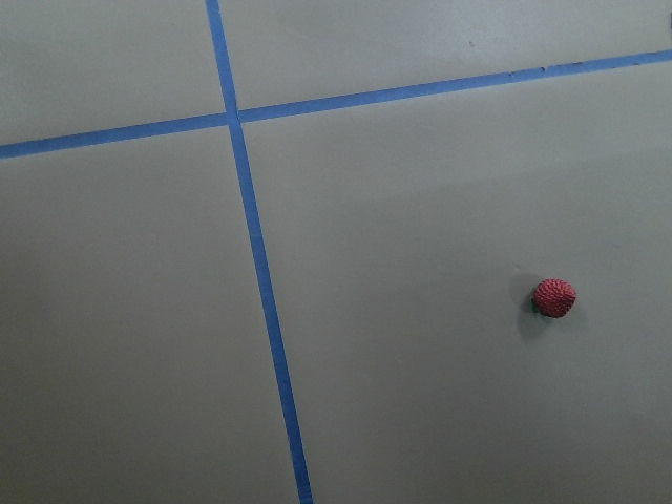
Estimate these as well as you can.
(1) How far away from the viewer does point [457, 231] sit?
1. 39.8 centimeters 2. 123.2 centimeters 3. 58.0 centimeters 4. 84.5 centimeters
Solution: 1
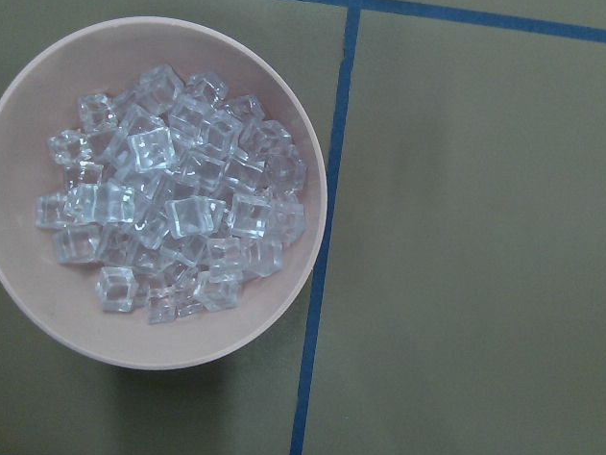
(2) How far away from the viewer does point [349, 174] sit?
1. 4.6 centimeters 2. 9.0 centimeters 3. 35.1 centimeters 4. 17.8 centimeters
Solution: 3
